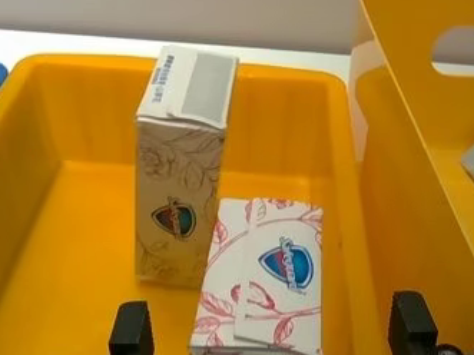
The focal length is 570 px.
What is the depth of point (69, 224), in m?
0.31
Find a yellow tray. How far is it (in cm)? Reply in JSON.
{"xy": [13, 268], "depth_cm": 28.5}
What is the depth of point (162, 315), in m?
0.27
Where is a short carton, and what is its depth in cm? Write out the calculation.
Location: (258, 299)
Endpoints: (195, 317), (321, 317)
Apparent size = 321 − 195 = 126 px
True size ≈ 3.3 cm
Distance from the camera = focal length × true size / apparent size = 570 × 3.3 / 126 = 14.9 cm
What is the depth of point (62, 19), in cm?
46.2
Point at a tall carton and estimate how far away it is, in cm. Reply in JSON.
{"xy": [181, 166], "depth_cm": 22.5}
